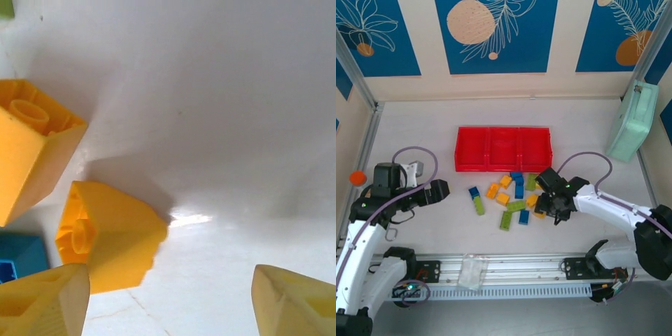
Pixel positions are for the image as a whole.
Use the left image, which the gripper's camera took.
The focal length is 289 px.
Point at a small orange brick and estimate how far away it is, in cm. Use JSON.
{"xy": [110, 241], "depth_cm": 10.1}
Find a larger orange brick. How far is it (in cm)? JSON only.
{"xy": [4, 147], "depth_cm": 8.9}
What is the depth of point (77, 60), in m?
0.107
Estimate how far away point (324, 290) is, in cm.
7.3
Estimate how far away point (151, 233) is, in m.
0.111
